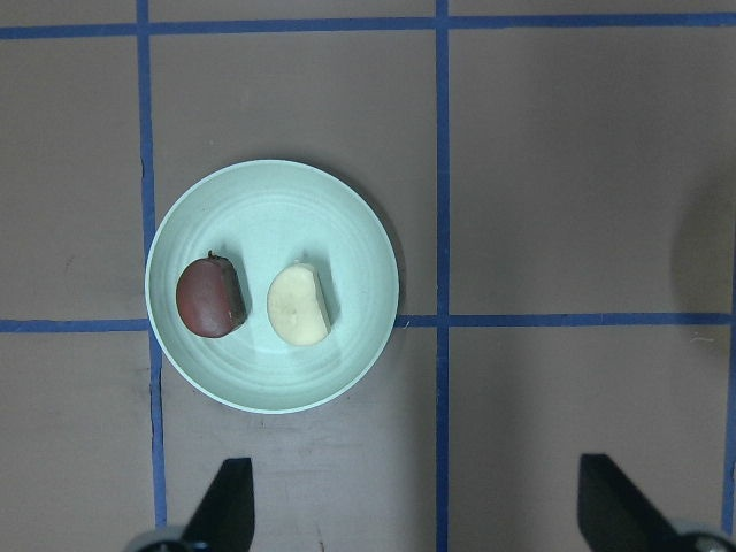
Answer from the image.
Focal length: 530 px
Q: How far are the cream bun at x=299, y=304 and the brown bun at x=208, y=297 from each other? (in centimetres) Answer in JSON.
A: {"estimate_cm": 6.9}
Q: Work out how far the surface at x=710, y=69 is from the surface at x=619, y=478. (in centimetres) Answer in JSON.
A: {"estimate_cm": 42.2}
Q: From where this photo was taken, how far away is the cream bun at x=299, y=304? (in centimetres) Answer in JSON.
A: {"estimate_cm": 40.2}
